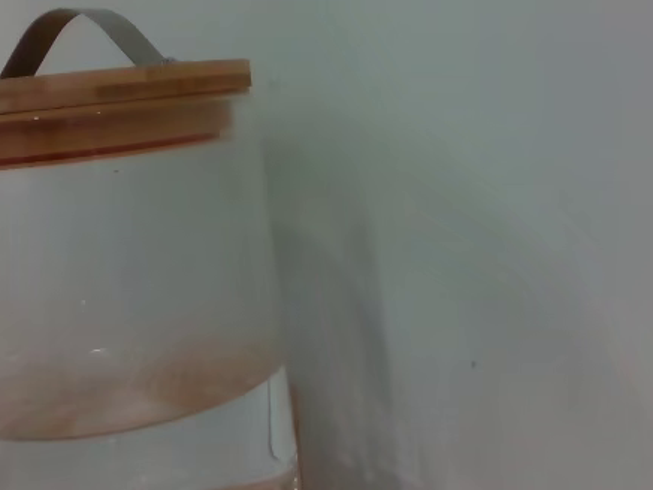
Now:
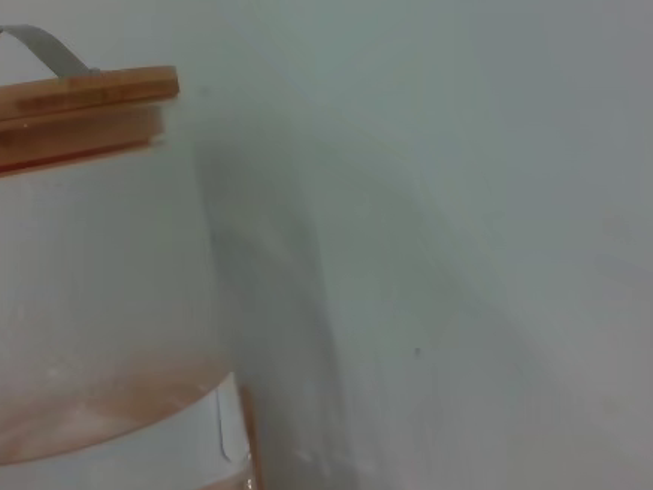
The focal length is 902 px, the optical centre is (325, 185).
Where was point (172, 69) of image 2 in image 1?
[246, 63]
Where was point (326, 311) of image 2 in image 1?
[380, 316]
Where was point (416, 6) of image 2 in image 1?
[496, 13]
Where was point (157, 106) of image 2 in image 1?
[229, 100]
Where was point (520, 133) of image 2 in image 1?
[597, 151]
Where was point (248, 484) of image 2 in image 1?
[294, 485]
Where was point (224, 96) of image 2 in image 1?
[292, 91]
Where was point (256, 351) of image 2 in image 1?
[305, 350]
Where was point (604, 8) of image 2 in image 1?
out of view
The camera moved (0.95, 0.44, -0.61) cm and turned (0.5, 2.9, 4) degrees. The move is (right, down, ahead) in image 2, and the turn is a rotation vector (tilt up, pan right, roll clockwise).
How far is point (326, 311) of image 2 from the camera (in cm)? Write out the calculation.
Same point in image 1: (380, 316)
Lens distortion: small
Without the rotation = (380, 316) rotated by (-0.5, -2.9, -4) degrees = (344, 321)
Parallax in x = 344 - 326 = 18 px
Pixels from centre = 344 - 325 = 19 px
Depth = (focal length × move right - pixels from centre × move ahead) / parallax = (902 × 0.95 - 19 × (-0.61)) / 18 = (856.9 - (-11.59)) / 18 = 868.49 / 18 = 48.2 cm
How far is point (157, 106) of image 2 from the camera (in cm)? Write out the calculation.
Same point in image 1: (229, 100)
Lens distortion: small
Without the rotation = (229, 100) rotated by (-0.5, -2.9, -4) degrees = (177, 116)
Parallax in x = 177 - 157 = 20 px
Pixels from centre = 177 - 325 = -148 px
Depth = (focal length × move right - pixels from centre × move ahead) / parallax = (902 × 0.95 - (-148) × (-0.61)) / 20 = (856.9 - 90.28) / 20 = 766.62 / 20 = 38.3 cm
